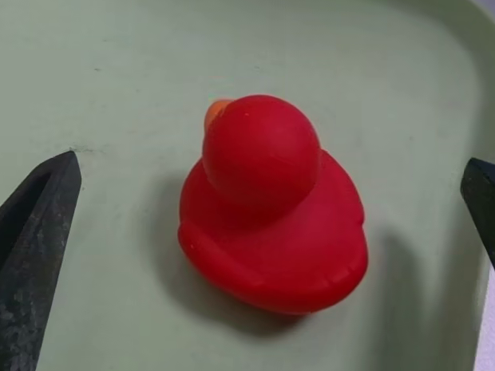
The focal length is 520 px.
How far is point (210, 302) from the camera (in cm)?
13.0
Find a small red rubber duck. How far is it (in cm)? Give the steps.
Location: (271, 234)
Edge pixels: (249, 303), (309, 121)
Span in pixels = sqrt((309 - 249)^2 + (303 - 121)^2) = 192 px
Actual span ≈ 4.3 cm
Depth = focal length * actual span / span in pixels = 520 * 4.3 / 192 = 11.6 cm
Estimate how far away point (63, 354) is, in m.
0.121
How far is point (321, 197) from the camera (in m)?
0.121
